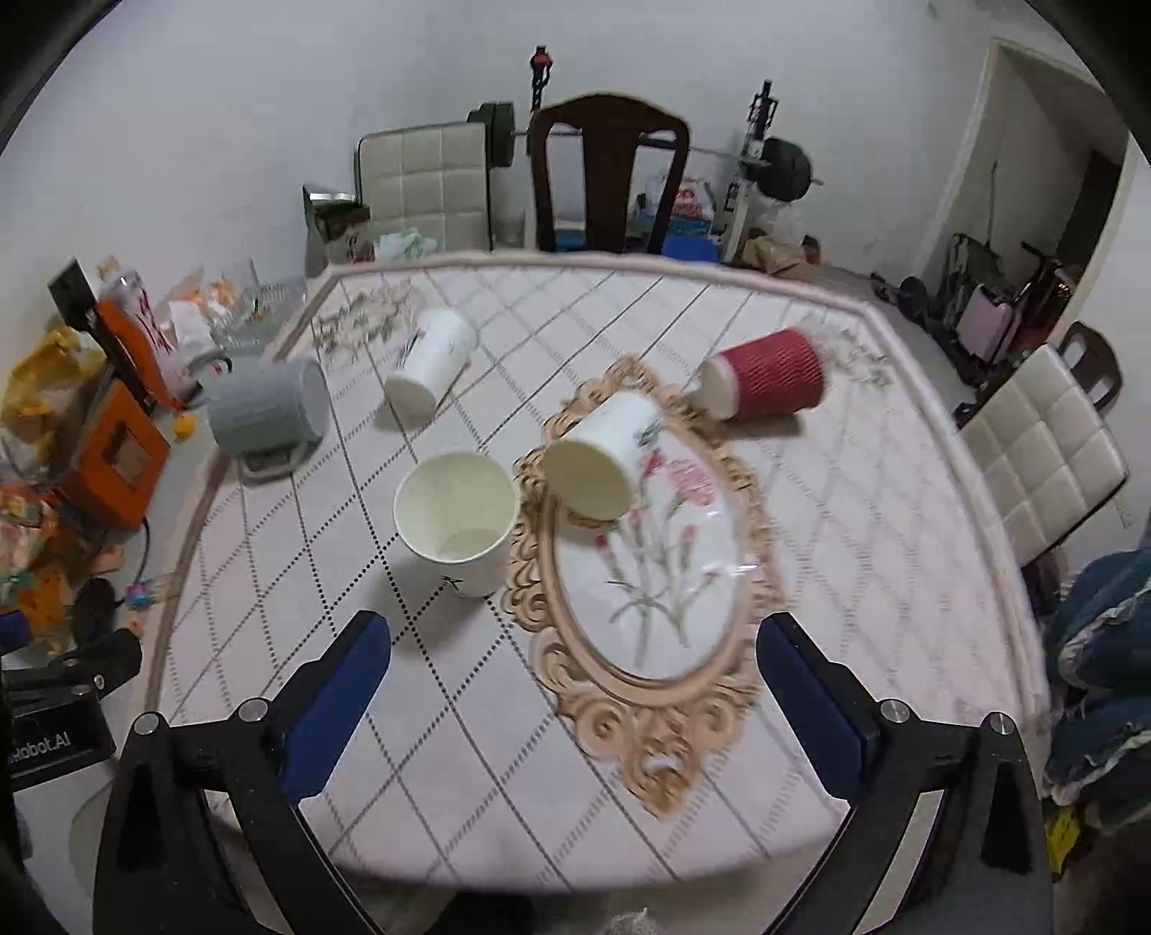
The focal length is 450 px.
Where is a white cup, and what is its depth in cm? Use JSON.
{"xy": [593, 469], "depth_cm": 30.3}
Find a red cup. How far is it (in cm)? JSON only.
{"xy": [773, 375], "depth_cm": 36.3}
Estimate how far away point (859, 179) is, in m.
1.642
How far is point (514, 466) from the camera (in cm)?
36.6
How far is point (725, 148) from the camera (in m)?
1.653
